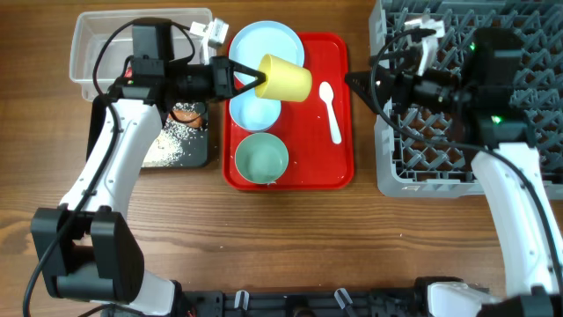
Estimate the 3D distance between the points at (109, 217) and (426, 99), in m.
0.450
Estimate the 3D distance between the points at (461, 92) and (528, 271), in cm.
25.6
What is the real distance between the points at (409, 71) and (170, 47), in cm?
35.7
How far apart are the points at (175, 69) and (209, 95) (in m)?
0.069
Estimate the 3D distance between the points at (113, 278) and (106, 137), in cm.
17.2
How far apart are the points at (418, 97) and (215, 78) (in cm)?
31.2
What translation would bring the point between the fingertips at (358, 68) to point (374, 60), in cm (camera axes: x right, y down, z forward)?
3.3, -2.0, 2.9
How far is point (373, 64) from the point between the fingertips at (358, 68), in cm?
4.8
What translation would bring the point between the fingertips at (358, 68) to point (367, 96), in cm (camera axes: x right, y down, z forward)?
0.3, 5.4, -5.2
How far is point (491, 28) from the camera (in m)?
0.530
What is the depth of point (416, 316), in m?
0.727
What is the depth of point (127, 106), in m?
0.533
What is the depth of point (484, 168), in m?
0.489
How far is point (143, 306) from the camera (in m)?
0.578
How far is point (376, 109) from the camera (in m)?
0.589
